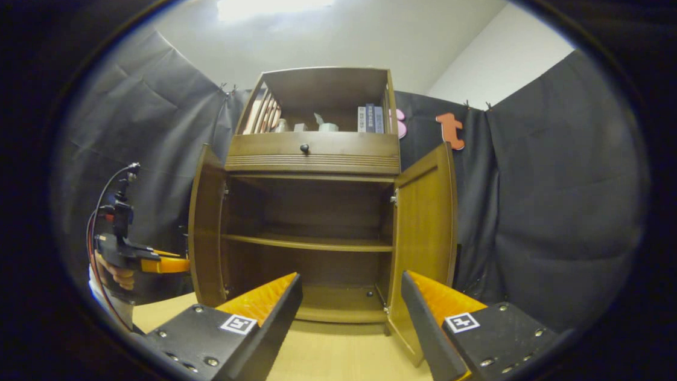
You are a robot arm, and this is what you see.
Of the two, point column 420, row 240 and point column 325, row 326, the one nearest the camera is point column 420, row 240.
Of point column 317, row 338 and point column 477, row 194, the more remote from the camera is point column 477, row 194.
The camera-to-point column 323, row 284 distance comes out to 0.80 metres.
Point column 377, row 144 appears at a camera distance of 0.56 metres.
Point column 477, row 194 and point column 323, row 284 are 1.02 metres apart.
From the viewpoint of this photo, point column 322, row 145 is 0.56 metres away.
